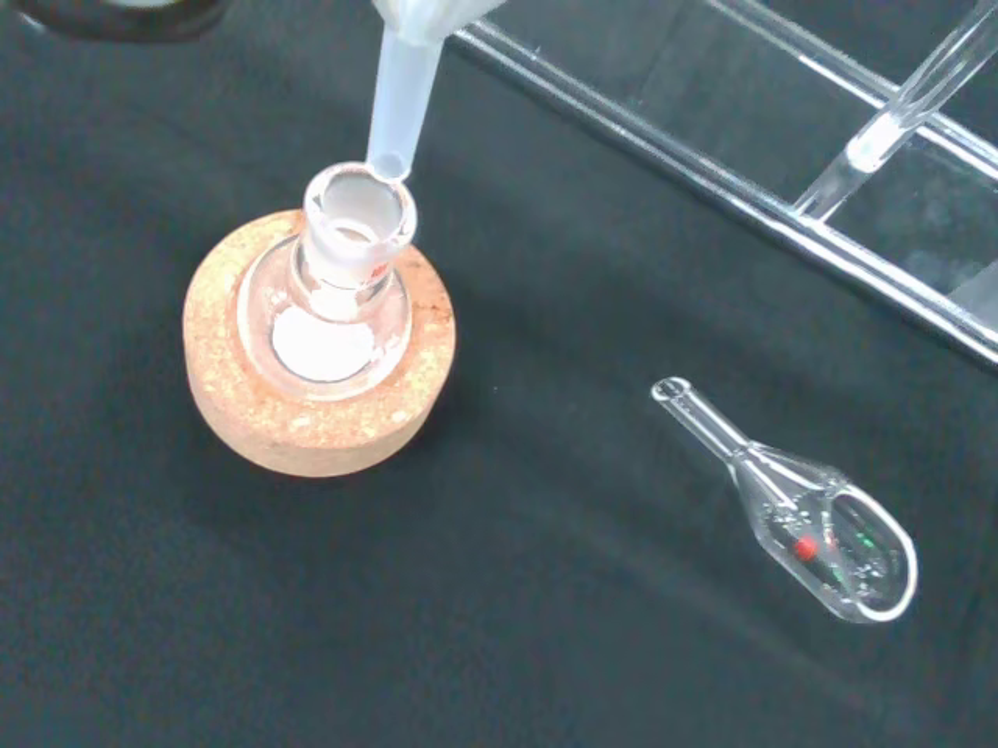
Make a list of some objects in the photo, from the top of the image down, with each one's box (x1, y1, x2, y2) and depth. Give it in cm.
1. clear acrylic rack: [457, 0, 998, 365], 40.5 cm
2. glass tube: [795, 0, 998, 221], 35.2 cm
3. pear-shaped glass vessel: [652, 377, 918, 623], 32.0 cm

